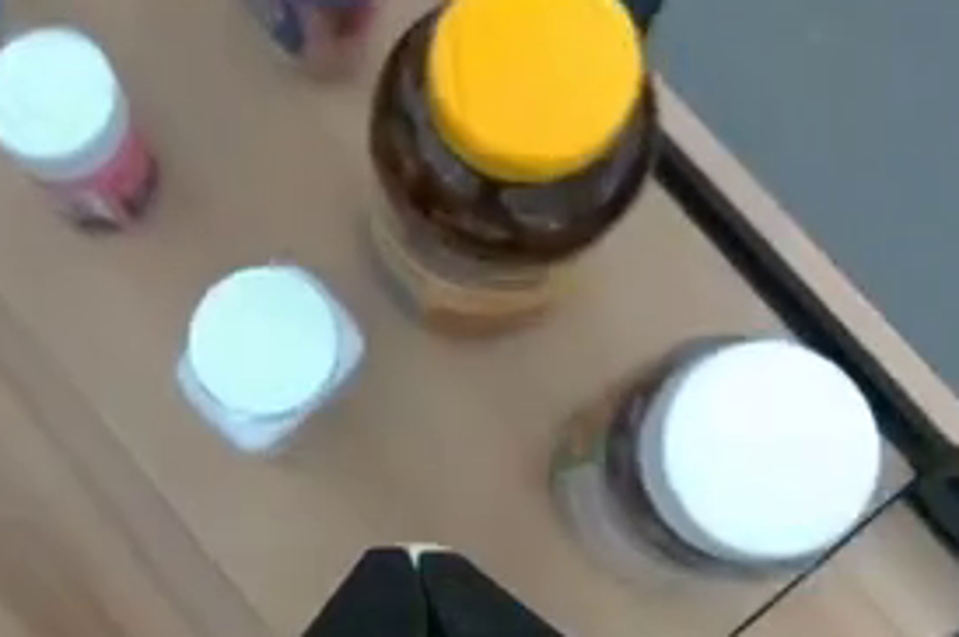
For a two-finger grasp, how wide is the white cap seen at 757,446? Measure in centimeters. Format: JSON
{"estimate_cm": 5.1}
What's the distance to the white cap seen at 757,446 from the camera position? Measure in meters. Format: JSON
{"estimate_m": 0.260}
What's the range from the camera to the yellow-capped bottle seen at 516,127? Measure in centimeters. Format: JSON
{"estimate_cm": 25.3}
